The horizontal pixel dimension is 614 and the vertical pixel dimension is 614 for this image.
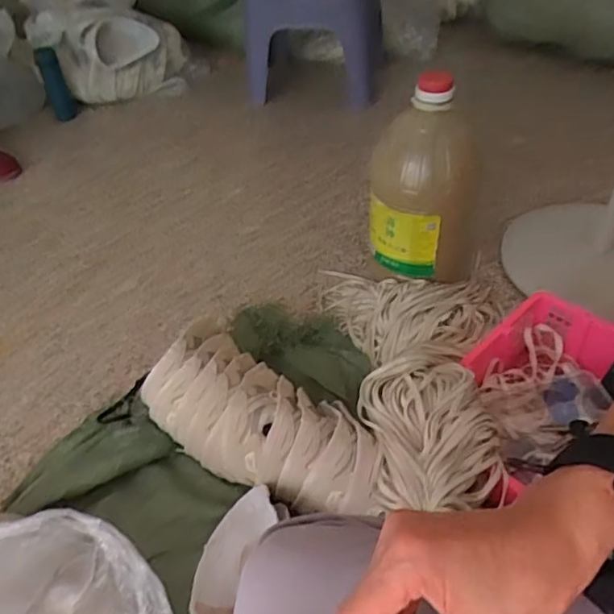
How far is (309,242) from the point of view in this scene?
1.306m

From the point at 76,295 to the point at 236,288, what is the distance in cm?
32.8

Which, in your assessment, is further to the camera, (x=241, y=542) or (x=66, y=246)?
(x=66, y=246)

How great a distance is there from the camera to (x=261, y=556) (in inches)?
14.57

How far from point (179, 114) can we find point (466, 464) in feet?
3.970

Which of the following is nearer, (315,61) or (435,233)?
(435,233)

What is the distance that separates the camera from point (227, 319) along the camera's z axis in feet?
3.726

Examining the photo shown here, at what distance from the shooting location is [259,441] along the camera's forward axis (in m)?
0.793

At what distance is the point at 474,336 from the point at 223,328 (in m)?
0.470

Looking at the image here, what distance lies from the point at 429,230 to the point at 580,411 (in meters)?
0.407

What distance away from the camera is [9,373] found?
3.410 feet

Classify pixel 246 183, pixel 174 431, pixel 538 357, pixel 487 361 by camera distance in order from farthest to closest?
pixel 246 183 > pixel 538 357 > pixel 487 361 > pixel 174 431

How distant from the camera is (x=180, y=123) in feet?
5.141

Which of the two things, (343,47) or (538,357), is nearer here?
(538,357)

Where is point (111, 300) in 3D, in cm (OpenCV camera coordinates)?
(-40.0, -1.2, 116.6)

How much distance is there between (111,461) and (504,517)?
70.8 cm

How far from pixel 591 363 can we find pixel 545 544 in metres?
0.909

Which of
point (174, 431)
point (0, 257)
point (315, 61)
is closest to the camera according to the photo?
point (174, 431)

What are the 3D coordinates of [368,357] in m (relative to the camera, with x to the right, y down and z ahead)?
(0.113, 0.093, 1.048)

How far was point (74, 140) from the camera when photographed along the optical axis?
162.4 cm

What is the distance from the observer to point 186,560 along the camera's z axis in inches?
31.07

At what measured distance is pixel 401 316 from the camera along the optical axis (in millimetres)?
1075

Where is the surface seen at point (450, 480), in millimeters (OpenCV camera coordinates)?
(184, 223, 732)
